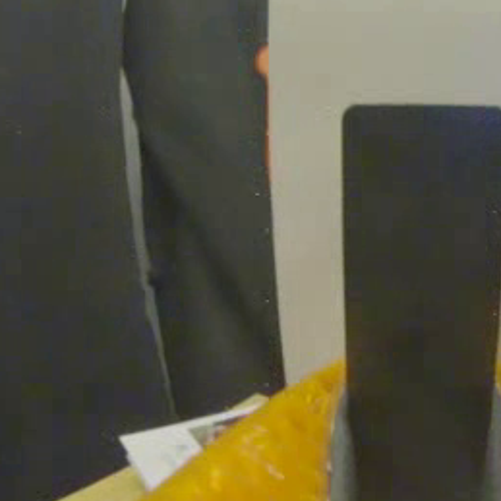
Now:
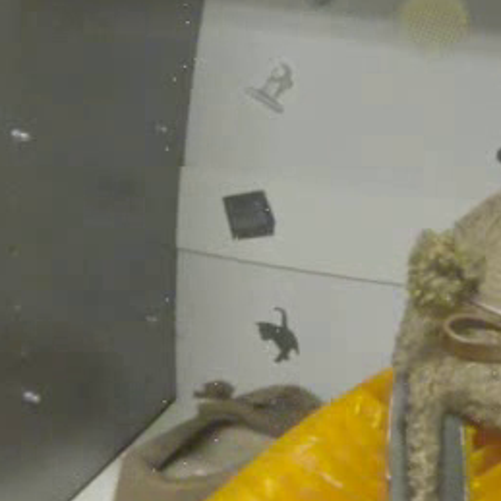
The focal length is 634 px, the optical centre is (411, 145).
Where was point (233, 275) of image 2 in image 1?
hidden
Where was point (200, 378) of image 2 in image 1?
hidden
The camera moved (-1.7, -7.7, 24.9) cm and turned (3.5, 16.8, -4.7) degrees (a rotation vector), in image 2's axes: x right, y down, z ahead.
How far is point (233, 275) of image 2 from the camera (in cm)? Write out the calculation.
In image 1: hidden, so can't triangulate
Depth by eye ≈ 46.7 cm
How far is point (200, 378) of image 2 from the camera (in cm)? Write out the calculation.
In image 1: hidden, so can't triangulate
Depth by eye ≈ 47.2 cm
